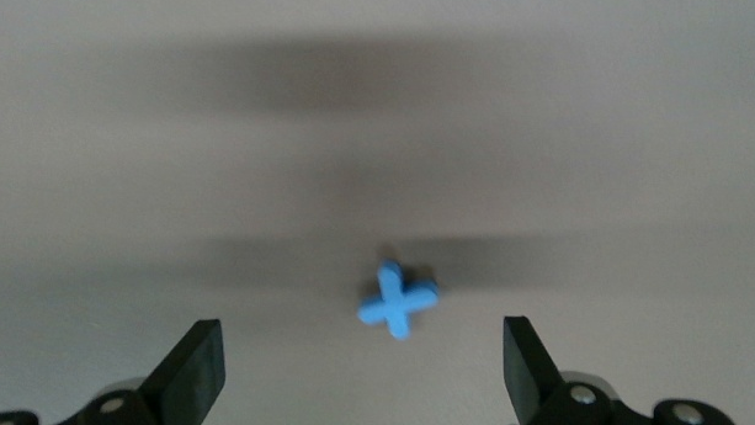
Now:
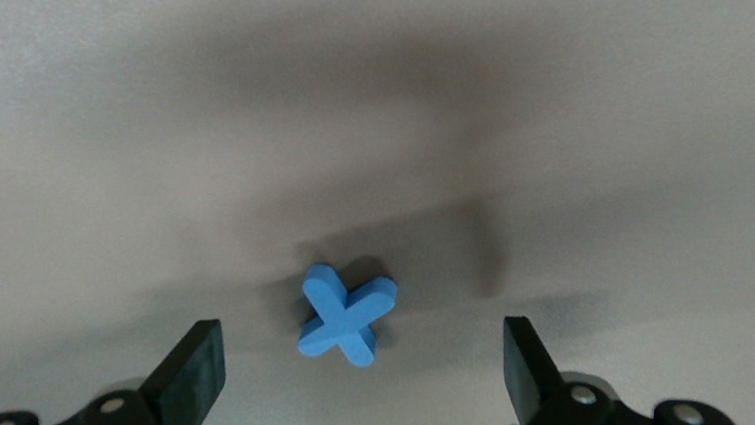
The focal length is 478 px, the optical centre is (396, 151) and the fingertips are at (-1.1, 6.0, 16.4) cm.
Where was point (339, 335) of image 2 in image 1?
[390, 312]
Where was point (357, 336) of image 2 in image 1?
[402, 316]
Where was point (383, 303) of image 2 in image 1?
[429, 297]
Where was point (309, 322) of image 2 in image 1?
[371, 295]
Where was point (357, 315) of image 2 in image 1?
[408, 301]
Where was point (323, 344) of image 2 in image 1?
[376, 315]
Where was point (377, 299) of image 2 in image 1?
[425, 294]
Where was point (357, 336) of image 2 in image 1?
[402, 316]
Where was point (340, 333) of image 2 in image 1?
[392, 310]
